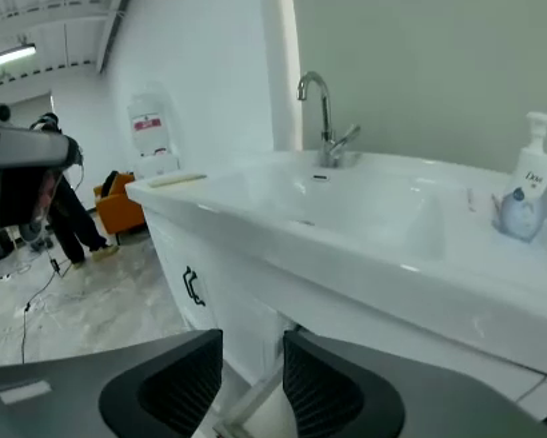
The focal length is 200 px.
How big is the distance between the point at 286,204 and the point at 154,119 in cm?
126.7

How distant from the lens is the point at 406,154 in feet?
1.970

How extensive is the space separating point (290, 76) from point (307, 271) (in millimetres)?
843

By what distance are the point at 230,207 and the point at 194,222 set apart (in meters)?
0.093

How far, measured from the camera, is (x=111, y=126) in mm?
2931

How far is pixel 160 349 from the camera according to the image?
64 mm

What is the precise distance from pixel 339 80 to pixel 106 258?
228.6cm

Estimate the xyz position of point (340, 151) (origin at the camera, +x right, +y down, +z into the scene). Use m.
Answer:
(0.183, -0.183, 0.532)

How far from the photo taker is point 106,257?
63.51 inches

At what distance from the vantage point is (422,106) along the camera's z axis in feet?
1.702

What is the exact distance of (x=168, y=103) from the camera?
1.240m

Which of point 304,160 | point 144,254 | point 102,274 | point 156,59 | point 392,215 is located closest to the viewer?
point 392,215

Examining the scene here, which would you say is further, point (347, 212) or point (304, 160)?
point (304, 160)

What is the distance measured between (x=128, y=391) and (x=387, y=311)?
0.569 ft

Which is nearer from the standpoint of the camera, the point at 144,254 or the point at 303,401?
the point at 303,401

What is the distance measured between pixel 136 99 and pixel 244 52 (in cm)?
98.2

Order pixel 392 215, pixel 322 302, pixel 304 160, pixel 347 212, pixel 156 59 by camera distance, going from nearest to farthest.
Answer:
pixel 322 302 → pixel 392 215 → pixel 347 212 → pixel 304 160 → pixel 156 59

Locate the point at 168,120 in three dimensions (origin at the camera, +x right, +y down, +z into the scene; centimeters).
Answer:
(-75.3, -74.0, 130.7)

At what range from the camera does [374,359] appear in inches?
2.62

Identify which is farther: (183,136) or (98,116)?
(98,116)

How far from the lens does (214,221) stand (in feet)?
0.886

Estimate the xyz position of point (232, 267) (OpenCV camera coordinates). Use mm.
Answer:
(-67, 80, 322)

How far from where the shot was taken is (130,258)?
1.589 m
